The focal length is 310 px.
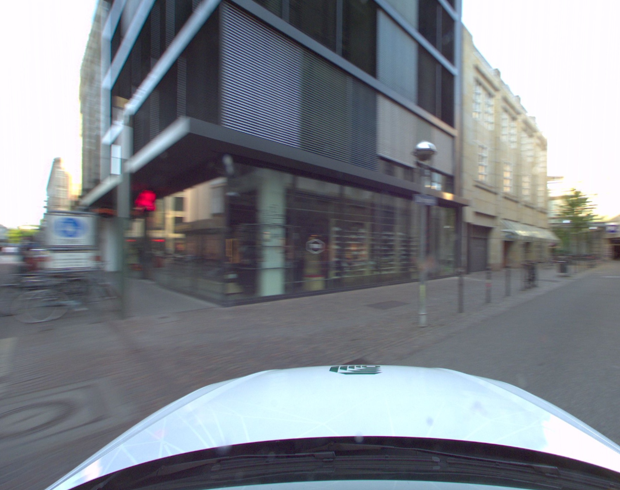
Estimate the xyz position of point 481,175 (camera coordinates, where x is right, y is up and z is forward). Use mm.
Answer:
(11520, 4630, 19459)

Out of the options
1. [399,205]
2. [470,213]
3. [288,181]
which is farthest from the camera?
[470,213]

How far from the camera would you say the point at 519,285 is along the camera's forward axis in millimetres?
11636

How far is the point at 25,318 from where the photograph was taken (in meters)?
7.49

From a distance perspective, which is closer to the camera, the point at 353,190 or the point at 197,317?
the point at 197,317

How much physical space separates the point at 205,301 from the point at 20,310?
3.81m

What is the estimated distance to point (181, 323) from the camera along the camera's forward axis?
6.48m

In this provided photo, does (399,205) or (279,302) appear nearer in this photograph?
(279,302)

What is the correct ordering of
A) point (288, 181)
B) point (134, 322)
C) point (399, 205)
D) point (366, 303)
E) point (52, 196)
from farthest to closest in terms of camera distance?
point (52, 196)
point (399, 205)
point (288, 181)
point (366, 303)
point (134, 322)

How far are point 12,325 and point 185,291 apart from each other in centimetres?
403

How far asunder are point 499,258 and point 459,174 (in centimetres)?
858

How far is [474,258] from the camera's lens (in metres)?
19.5

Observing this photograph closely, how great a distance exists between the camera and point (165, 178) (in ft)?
38.0

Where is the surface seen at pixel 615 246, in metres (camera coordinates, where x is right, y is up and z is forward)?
(53.37, -0.26, 47.66)

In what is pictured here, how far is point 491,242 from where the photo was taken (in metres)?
20.8

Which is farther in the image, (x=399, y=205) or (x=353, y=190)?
(x=399, y=205)

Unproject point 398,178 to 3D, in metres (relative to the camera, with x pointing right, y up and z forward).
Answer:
(4.16, 3.01, 13.92)

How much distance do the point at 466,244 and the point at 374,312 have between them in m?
12.8

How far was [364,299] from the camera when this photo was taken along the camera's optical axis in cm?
859

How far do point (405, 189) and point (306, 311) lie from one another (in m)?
7.42

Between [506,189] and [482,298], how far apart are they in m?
17.4

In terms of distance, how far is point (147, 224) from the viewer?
14.7m

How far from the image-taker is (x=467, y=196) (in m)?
17.1
